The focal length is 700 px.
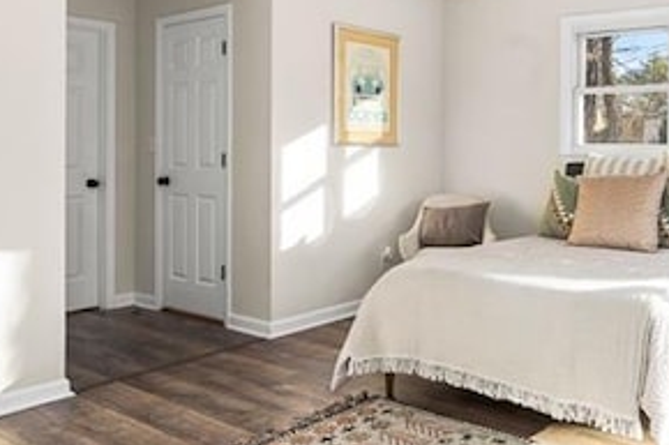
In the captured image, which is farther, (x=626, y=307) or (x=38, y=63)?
(x=38, y=63)

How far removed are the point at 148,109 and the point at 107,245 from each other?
3.32 ft

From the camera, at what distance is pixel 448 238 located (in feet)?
16.0

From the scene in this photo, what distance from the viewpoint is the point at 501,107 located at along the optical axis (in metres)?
5.06

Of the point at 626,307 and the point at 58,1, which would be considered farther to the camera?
the point at 58,1

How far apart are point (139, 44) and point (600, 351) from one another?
4.16 metres

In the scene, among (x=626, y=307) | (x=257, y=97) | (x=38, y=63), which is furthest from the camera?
(x=257, y=97)

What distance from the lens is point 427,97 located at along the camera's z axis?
536 cm

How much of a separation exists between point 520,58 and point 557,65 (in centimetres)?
33

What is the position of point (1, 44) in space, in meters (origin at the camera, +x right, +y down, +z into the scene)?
(-1.41, -0.80, 3.37)

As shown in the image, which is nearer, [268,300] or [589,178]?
[589,178]

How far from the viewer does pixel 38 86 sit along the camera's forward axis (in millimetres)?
3503

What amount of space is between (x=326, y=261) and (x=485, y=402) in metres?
1.84

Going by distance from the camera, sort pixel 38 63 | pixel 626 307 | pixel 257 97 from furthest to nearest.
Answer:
1. pixel 257 97
2. pixel 38 63
3. pixel 626 307

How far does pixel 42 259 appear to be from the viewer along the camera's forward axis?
3627 mm

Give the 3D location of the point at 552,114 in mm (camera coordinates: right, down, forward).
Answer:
(1547, -767, 4730)

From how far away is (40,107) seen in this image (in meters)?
3.53

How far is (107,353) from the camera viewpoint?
438 cm

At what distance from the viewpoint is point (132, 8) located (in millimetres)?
5427

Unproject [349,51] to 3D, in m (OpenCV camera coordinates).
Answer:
(0.12, -1.17, 4.77)

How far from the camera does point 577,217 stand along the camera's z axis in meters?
3.71

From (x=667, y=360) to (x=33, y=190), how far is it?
2852mm

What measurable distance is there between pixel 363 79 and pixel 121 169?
1.91 meters
